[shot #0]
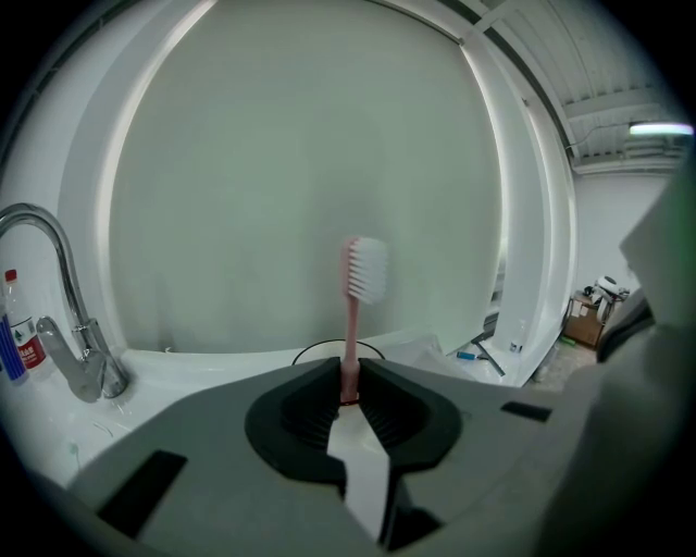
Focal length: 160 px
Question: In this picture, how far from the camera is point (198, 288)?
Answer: 291 mm

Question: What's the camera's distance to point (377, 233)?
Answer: 409 mm

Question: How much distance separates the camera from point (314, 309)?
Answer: 390 mm

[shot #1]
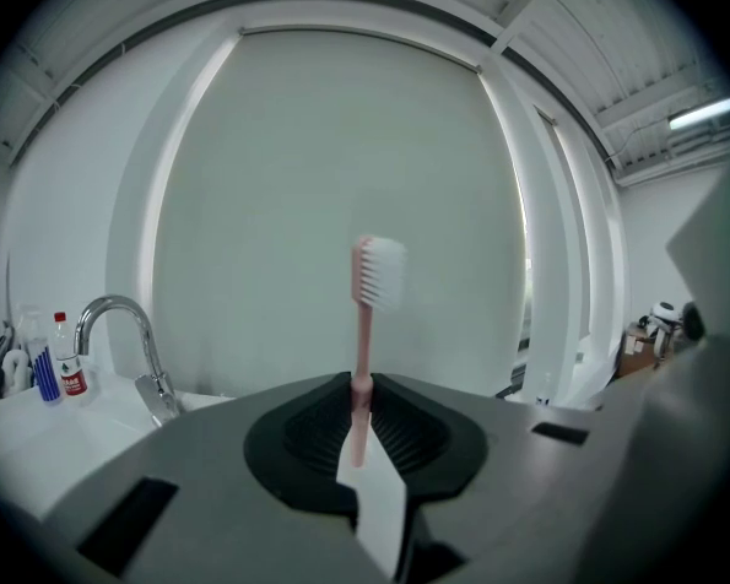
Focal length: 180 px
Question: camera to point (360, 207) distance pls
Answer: 527 mm

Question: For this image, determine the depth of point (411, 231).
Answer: 576 mm

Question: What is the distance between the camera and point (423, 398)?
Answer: 67 mm

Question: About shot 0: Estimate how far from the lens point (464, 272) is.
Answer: 580 mm

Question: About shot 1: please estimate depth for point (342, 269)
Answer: 523 mm

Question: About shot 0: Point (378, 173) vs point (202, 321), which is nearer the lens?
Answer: Point (202, 321)

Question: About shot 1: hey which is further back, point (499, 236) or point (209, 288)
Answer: Point (499, 236)

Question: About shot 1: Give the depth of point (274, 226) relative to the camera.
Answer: 468 mm

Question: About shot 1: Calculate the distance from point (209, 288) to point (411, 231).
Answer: 639 mm

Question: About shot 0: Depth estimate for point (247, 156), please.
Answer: 277 mm

